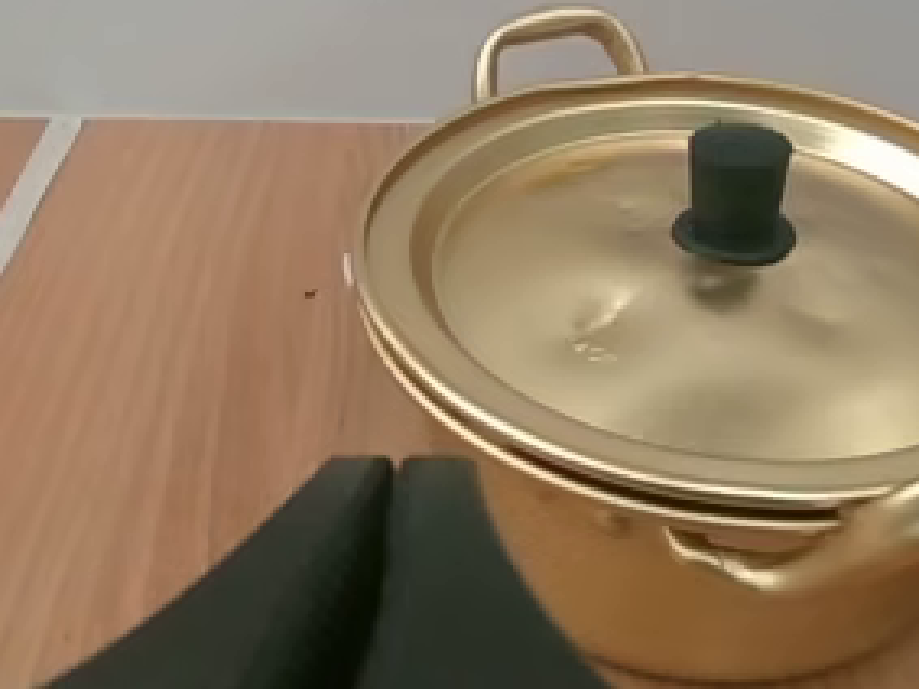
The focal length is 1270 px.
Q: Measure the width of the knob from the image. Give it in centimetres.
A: approximately 2.1 centimeters
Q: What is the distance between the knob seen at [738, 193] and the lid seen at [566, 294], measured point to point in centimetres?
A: approximately 4.3 centimeters
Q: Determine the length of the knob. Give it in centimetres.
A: approximately 3.1 centimeters
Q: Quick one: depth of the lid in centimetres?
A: approximately 27.7 centimeters
